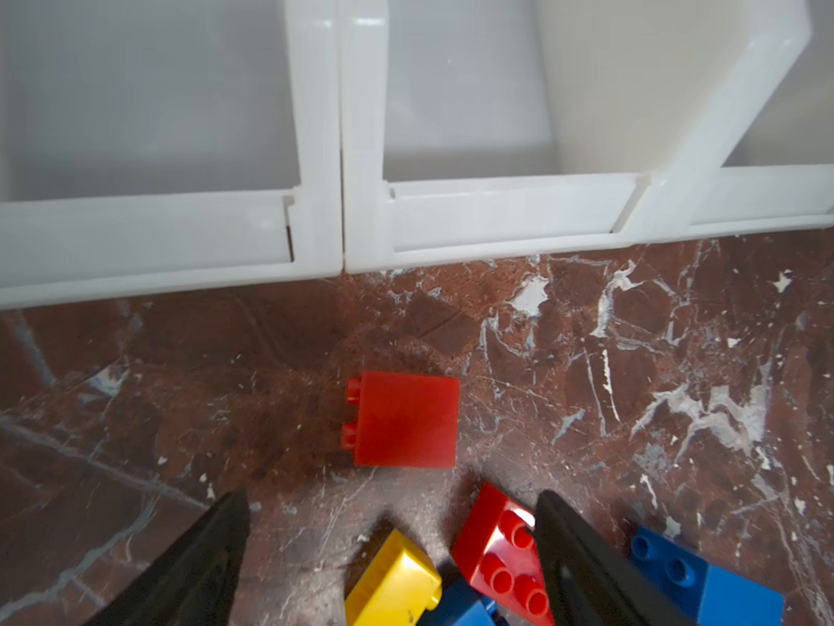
1. The blue brick at (716, 596) is the goal: which vertical direction on screen gets the red lego at (404, 433) there?
down
2. Direction in the image for moving the yellow brick at (397, 588) to the red lego at (404, 433)? Answer up or down.
up
3. From the camera's view, to reach the yellow brick at (397, 588), which way must the blue brick at (716, 596) travel horizontally?
left
